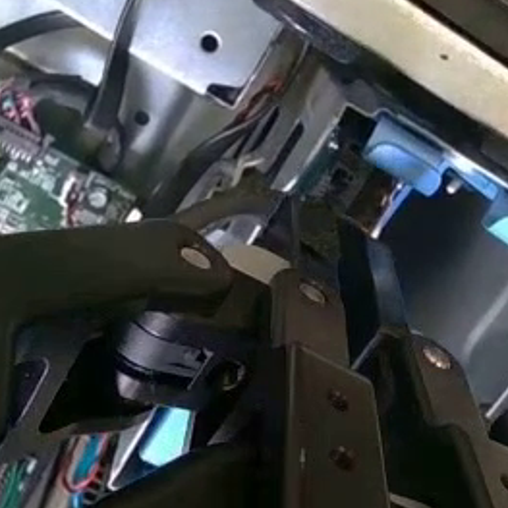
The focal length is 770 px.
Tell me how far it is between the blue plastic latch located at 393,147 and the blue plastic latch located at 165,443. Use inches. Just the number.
3.4
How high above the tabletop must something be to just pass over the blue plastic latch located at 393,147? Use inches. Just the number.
6.1
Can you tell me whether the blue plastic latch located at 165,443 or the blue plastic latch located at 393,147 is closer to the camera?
blue plastic latch located at 393,147
